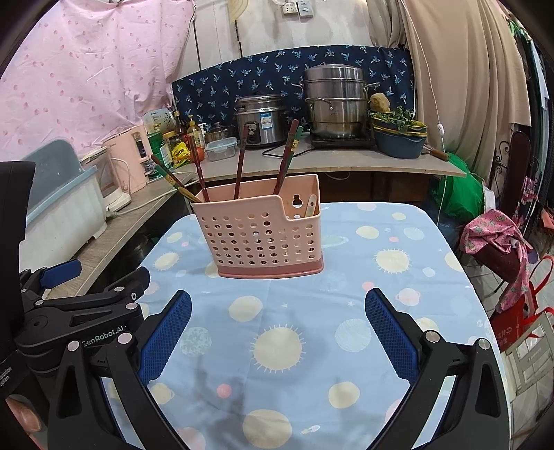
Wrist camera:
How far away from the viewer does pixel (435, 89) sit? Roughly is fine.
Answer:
70cm
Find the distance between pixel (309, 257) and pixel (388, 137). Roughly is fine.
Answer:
64cm
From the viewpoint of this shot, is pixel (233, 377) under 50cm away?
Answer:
yes
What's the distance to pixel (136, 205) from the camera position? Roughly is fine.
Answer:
56cm
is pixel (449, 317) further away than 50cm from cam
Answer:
no
